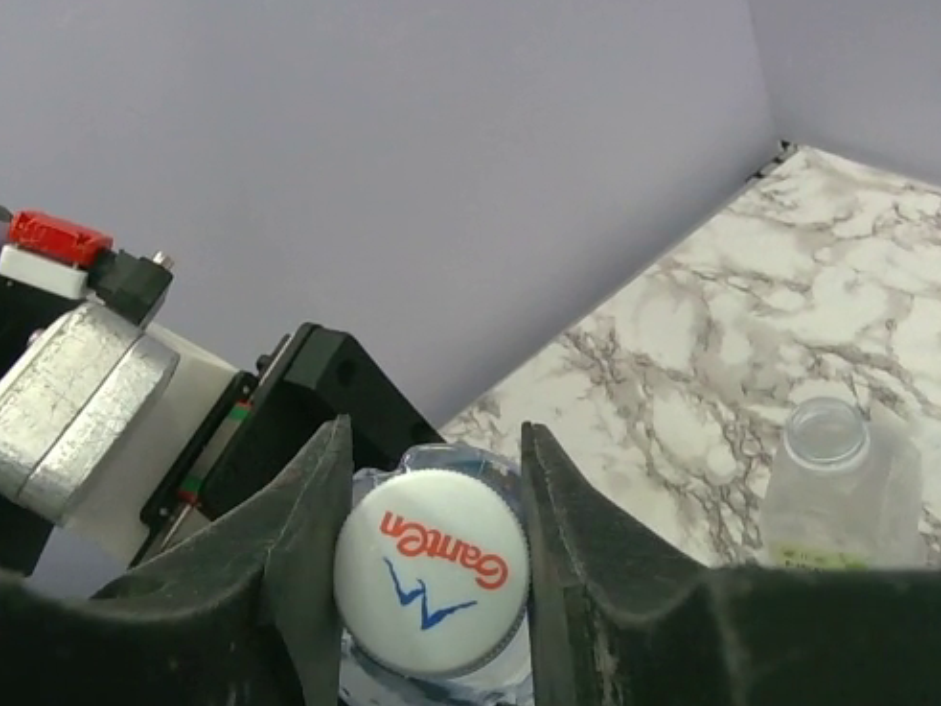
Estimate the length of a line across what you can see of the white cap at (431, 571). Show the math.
Real size ≈ 3.1 cm
Edge pixels: (431, 470), (431, 676)
Size in the image = 676 - 470 = 206 px
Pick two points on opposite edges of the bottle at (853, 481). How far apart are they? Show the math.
Real size ≈ 8.0 cm
Edge pixels: (770, 484), (921, 480)
Size in the image = sqrt((921 - 770)^2 + (484 - 480)^2) = 151 px
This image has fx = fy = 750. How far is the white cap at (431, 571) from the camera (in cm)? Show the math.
Depth = focal length * real size / size in the image = 750 * 3.1 / 206 = 11.3 cm
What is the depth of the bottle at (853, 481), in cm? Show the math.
Depth = focal length * real size / size in the image = 750 * 8.0 / 151 = 39.7 cm
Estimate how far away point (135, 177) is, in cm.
60.5
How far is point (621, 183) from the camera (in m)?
0.83
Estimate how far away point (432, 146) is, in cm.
71.1
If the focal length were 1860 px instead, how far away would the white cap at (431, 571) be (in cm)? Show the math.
Depth = focal length * real size / size in the image = 1860 * 3.1 / 206 = 28.0 cm
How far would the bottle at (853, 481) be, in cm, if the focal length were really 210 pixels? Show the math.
Depth = focal length * real size / size in the image = 210 * 8.0 / 151 = 11.1 cm
